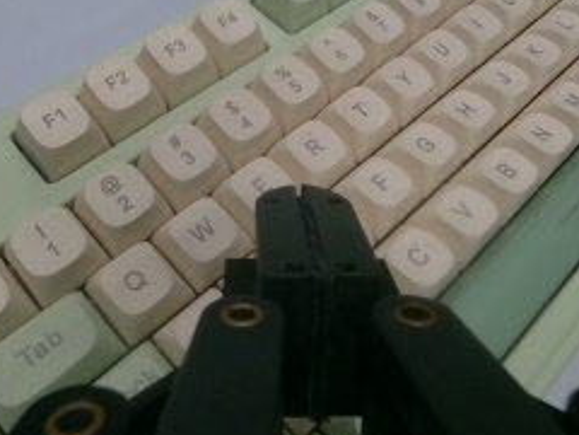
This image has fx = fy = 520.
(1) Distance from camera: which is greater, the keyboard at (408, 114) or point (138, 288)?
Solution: I think the keyboard at (408, 114).
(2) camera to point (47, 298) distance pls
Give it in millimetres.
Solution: Approximately 110 mm.
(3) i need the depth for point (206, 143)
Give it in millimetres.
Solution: Estimated at 131 mm.
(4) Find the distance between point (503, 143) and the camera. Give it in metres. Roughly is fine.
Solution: About 0.15 m.
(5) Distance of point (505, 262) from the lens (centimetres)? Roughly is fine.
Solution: 13 cm, roughly.
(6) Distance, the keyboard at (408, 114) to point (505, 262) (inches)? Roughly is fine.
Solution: Roughly 2 in.
